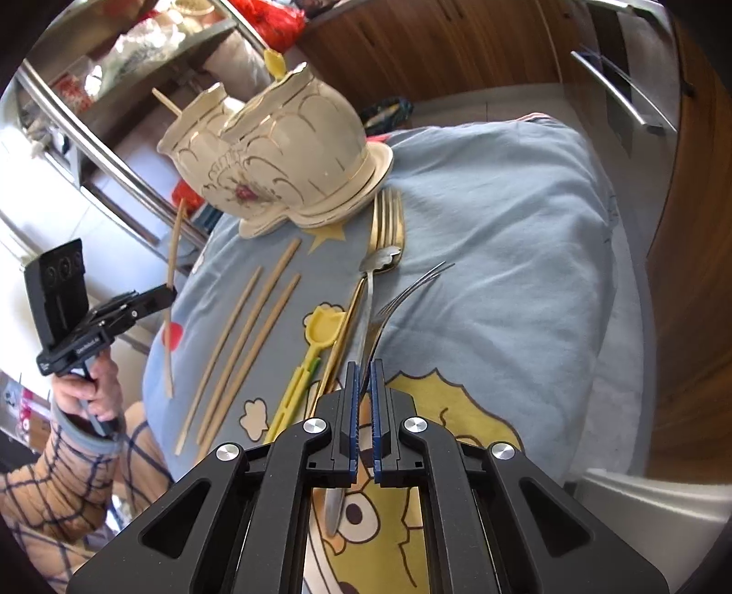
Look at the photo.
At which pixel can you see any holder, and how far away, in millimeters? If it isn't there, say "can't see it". (284, 151), 149 mm
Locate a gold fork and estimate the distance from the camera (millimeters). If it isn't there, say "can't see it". (387, 219), 188 mm
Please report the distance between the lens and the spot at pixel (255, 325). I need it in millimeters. about 211 mm
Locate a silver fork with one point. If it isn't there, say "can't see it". (403, 292)
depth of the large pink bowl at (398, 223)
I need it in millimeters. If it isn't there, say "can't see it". can't see it
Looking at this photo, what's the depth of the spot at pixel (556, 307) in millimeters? about 105 mm
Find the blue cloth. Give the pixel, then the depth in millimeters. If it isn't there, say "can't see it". (525, 228), 129 mm
